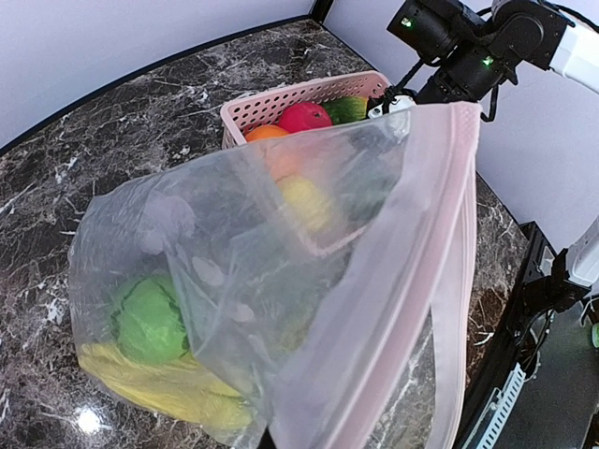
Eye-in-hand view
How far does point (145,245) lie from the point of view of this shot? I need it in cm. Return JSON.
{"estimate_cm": 21.4}
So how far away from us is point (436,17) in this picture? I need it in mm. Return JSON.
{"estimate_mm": 241}
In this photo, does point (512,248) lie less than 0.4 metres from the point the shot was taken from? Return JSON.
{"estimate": false}
